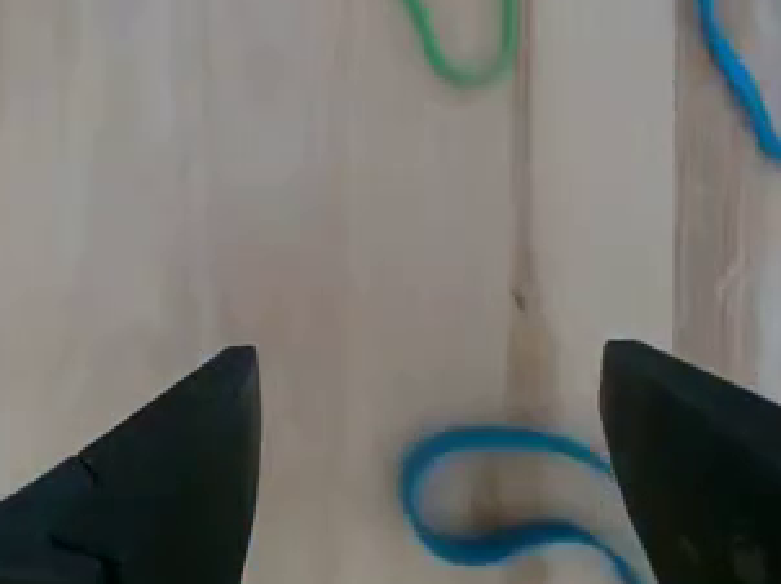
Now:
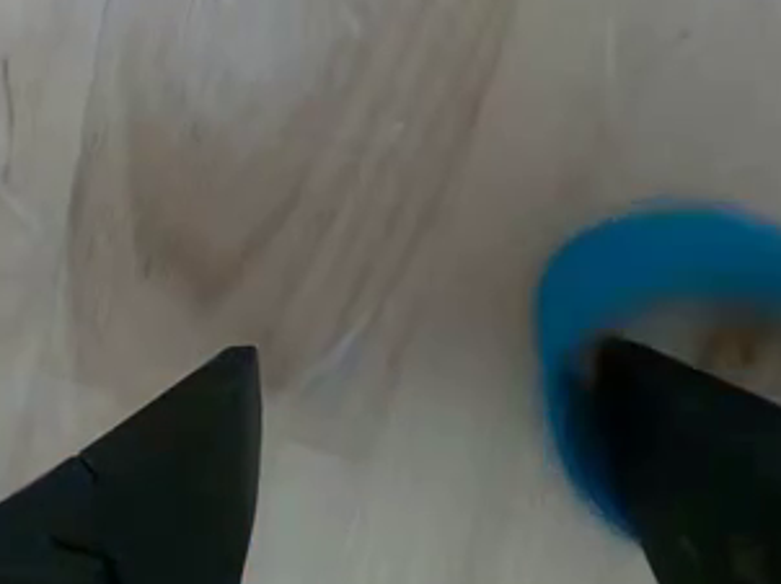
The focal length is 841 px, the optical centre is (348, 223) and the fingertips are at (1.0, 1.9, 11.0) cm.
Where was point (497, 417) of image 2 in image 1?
[398, 557]
